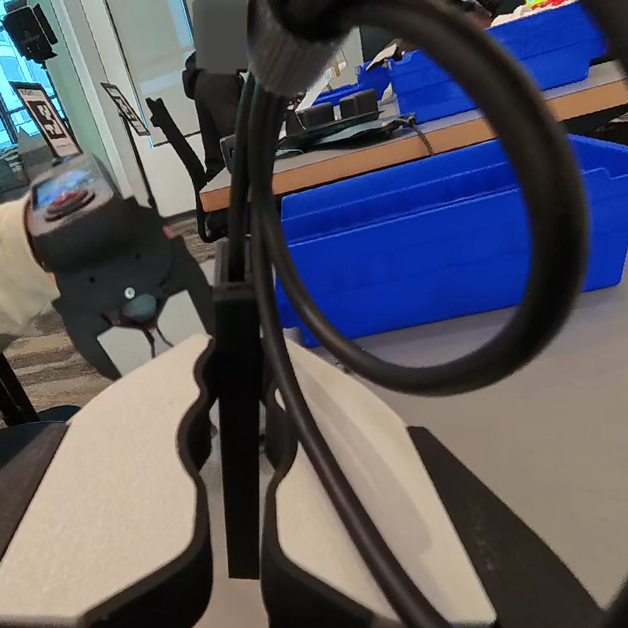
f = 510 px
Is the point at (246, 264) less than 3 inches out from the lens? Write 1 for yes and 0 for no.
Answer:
0
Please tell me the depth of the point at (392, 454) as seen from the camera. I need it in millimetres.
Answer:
89 millimetres
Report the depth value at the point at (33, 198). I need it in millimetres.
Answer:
230 millimetres
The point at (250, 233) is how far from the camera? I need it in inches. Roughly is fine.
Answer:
4 inches
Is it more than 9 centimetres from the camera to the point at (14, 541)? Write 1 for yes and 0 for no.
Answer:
0
